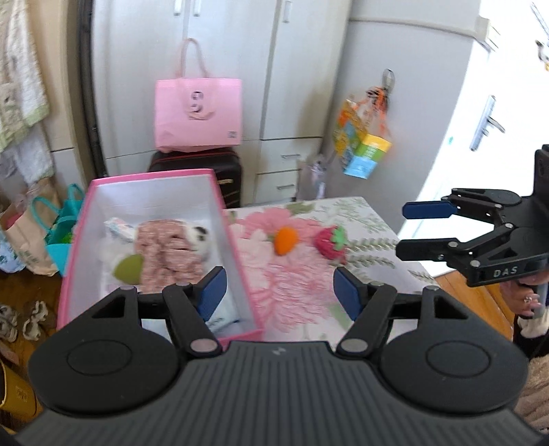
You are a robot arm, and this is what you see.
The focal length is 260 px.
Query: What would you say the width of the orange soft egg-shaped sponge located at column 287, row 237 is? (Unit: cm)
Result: 3.6
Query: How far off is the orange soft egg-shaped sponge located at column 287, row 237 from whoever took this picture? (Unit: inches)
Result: 16.8
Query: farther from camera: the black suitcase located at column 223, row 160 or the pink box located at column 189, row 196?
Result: black suitcase
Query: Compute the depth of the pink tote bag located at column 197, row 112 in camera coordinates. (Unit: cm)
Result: 82.5
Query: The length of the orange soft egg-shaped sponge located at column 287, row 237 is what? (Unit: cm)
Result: 5.1
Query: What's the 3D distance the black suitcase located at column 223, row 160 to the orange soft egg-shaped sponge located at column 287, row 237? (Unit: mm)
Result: 582
